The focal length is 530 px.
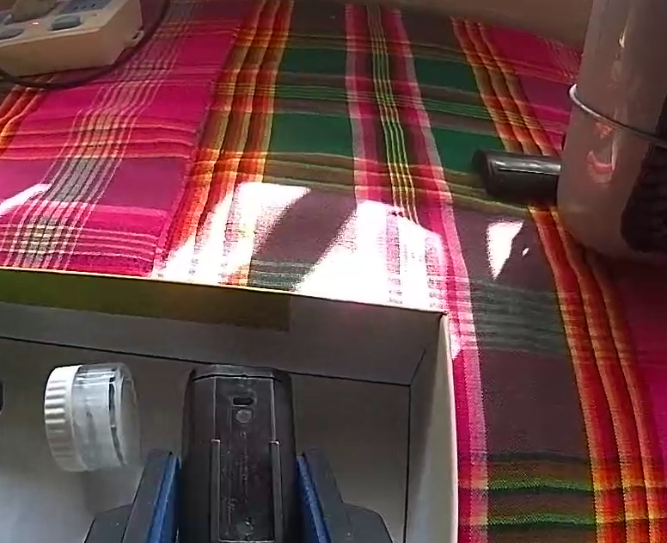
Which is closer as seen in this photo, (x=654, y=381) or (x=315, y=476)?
(x=315, y=476)

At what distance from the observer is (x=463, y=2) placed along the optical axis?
35.9 centimetres

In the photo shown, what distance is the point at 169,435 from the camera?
131 millimetres

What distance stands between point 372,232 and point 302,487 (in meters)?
0.107

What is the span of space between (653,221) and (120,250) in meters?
0.194

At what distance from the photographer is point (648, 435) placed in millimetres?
147

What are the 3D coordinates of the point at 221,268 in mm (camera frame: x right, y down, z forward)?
(-37, -1, 175)

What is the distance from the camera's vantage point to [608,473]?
5.43 inches

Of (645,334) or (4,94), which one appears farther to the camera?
(4,94)

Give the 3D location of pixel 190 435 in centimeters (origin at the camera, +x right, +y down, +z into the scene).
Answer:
(-3.2, 3.7, 11.2)

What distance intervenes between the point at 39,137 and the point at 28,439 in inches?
6.40

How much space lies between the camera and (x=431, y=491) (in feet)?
0.357

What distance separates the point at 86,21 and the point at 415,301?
249 millimetres

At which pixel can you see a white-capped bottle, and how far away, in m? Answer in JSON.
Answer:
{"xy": [88, 416], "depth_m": 0.106}

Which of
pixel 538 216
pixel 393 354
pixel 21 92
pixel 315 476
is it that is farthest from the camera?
pixel 21 92

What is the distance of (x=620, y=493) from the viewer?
0.133 m

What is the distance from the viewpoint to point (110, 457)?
10.8cm

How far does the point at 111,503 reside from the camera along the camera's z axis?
0.383ft
